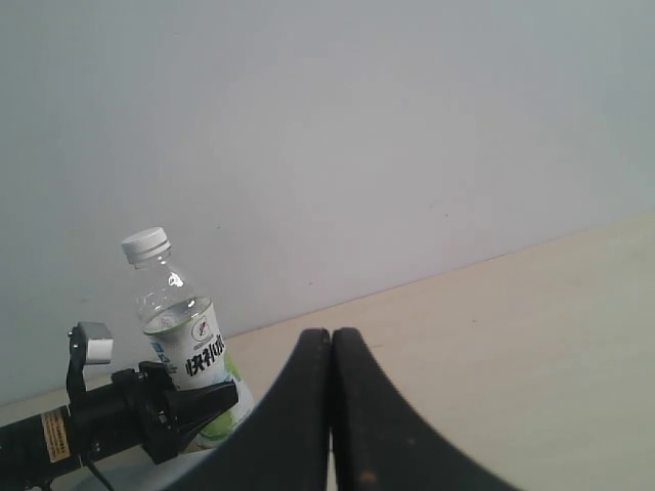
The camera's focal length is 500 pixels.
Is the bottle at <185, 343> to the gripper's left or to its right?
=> Left, I think.
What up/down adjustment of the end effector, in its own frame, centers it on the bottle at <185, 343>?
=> Go 0.190 meters down.
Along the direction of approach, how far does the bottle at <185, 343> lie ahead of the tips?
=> Looks like 0.300 meters.
